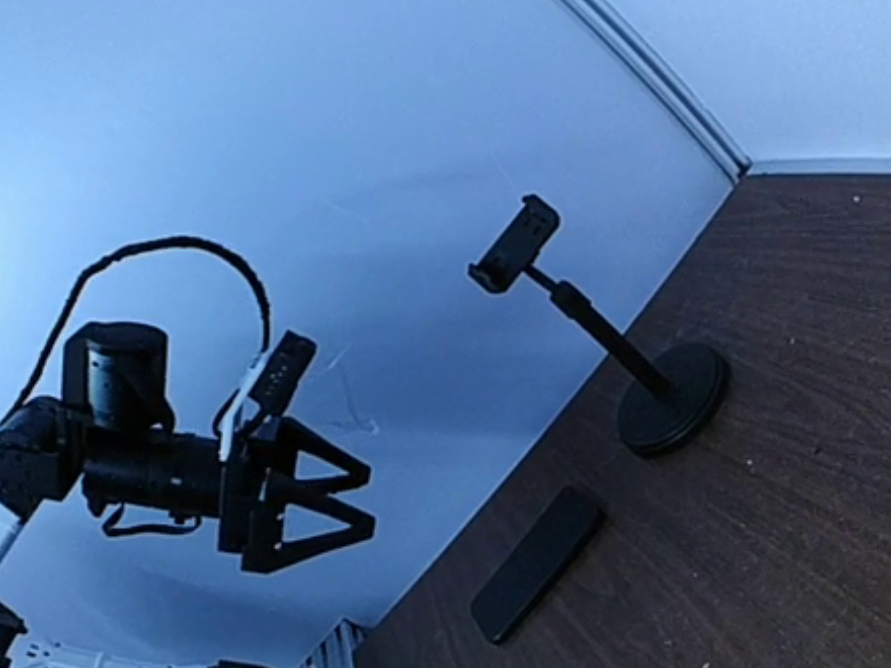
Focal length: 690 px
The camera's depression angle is 17 deg.
